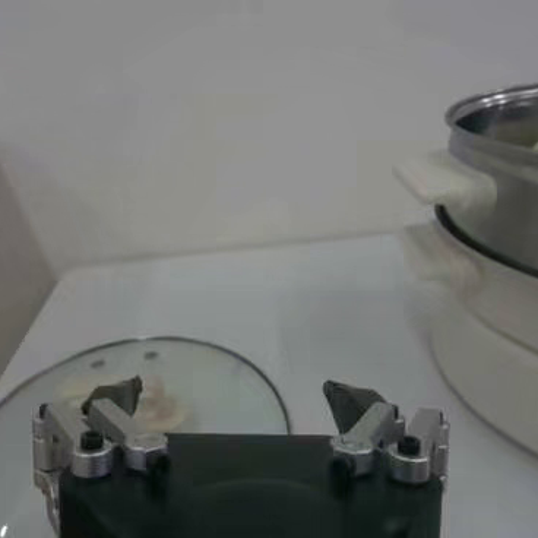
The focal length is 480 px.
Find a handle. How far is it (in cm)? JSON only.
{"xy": [442, 182], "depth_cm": 31.2}
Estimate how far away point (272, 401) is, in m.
0.422
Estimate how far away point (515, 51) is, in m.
0.572
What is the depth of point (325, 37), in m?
0.575
